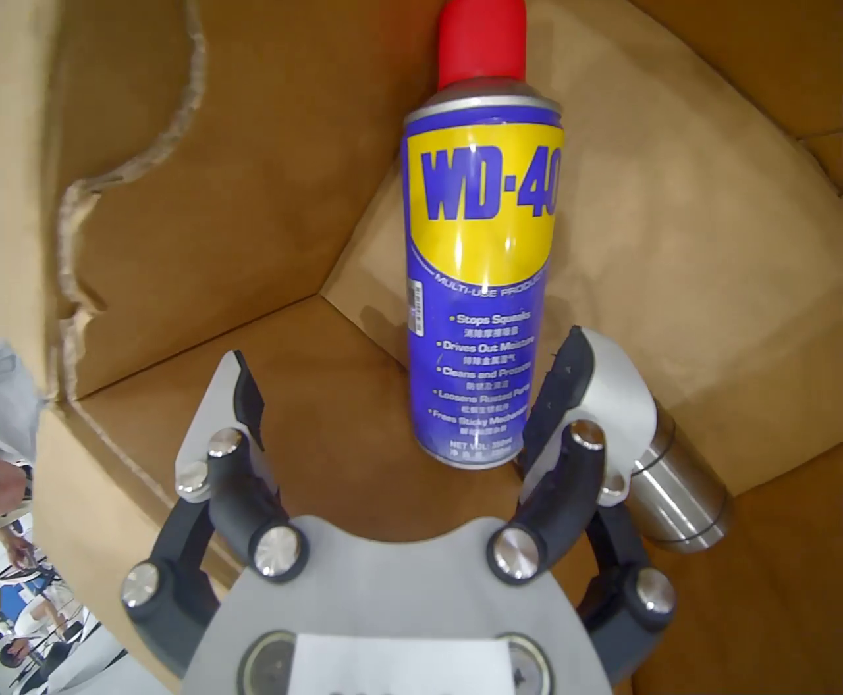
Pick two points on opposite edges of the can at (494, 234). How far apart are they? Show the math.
Actual size ~ 5.9 cm
Edges: (404, 224), (552, 241)
Size in the image = sqrt((552 - 404)**2 + (241 - 224)**2) = 149 px
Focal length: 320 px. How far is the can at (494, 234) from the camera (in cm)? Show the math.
Distance from the camera = focal length * actual size / size in the image = 320 * 5.9 / 149 = 12.7 cm
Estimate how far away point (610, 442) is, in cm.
7.6
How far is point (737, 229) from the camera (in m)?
0.126
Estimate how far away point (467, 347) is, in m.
0.129
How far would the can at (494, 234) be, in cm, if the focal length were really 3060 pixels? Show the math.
Distance from the camera = focal length * actual size / size in the image = 3060 * 5.9 / 149 = 121.2 cm
